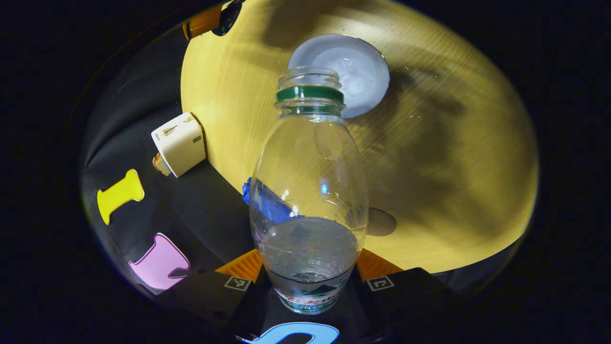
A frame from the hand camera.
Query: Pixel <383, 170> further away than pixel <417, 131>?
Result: Yes
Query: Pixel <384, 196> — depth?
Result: Its depth is about 198 millimetres.
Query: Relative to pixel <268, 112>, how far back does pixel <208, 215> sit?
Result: Close to 191 millimetres.
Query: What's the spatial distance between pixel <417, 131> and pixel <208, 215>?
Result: That's roughly 541 millimetres.
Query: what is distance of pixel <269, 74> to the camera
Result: It's 158 millimetres away.
